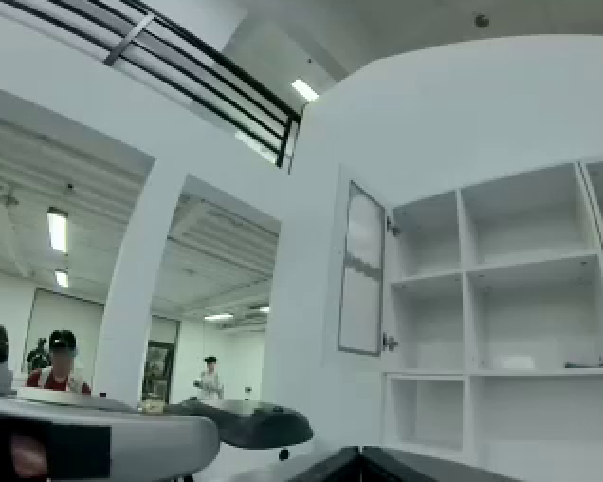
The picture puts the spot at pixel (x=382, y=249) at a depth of 1.01 metres.
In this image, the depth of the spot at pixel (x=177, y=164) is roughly 1.91 metres.
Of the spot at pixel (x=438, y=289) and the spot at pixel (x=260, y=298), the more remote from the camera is the spot at pixel (x=260, y=298).
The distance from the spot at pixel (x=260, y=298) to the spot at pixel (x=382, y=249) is 3.36 metres.
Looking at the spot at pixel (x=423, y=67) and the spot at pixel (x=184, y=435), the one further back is the spot at pixel (x=423, y=67).
